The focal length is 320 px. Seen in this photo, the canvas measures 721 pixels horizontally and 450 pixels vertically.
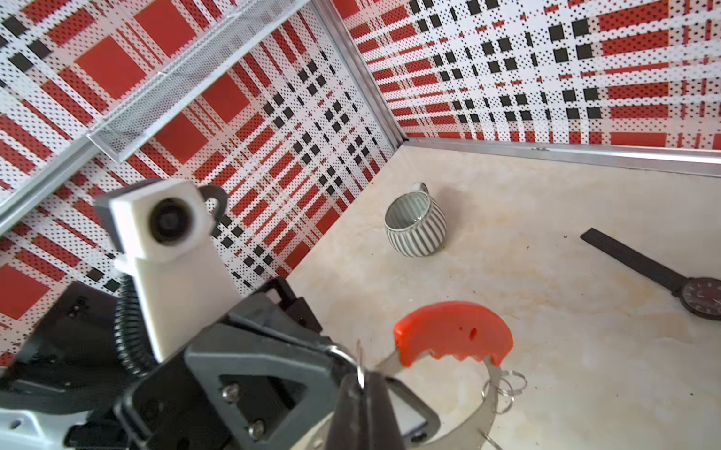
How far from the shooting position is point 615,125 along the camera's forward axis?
48.8 centimetres

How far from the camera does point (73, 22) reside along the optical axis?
496mm

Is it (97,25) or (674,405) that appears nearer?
(674,405)

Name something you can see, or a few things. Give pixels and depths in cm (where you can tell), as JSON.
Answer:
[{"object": "red bar", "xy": [452, 331], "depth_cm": 13.8}, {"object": "black wristwatch", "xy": [712, 297], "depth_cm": 30.0}, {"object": "white window", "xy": [413, 415]}]

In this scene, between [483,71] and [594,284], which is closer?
[594,284]

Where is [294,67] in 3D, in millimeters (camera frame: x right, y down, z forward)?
(-148, -331, 702)

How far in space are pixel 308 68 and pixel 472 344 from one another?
71.6 cm

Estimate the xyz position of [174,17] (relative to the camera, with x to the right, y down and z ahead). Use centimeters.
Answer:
(-33.6, -35.1, 56.4)

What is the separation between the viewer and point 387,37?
657 millimetres

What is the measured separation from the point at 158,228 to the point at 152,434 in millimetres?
83

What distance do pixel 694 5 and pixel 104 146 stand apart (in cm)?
79.3

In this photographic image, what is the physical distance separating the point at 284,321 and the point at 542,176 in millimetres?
507

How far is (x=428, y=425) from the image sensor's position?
0.088 meters

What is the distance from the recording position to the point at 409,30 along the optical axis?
1.989ft

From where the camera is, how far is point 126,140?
0.536 meters

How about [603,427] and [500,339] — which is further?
[603,427]

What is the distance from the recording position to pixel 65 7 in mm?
487

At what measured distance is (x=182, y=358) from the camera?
0.147 meters
